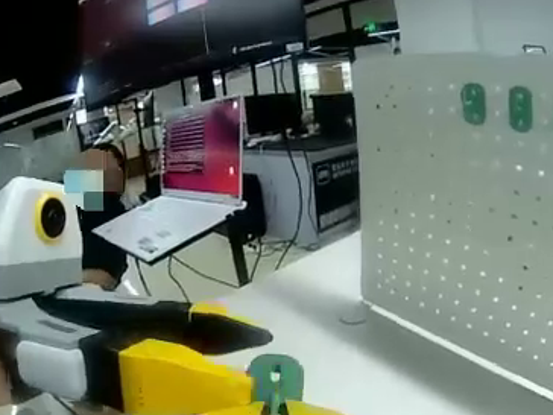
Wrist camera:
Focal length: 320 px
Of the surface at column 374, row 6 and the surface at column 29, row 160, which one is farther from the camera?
The surface at column 29, row 160 is farther.

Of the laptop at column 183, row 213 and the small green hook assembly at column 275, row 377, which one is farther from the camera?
The laptop is farther.

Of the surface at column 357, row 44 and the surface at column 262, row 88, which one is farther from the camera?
The surface at column 262, row 88 is farther.

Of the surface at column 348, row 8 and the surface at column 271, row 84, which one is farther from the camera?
The surface at column 271, row 84 is farther.

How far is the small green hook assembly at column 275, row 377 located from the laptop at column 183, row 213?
Somewhere around 0.64 m.

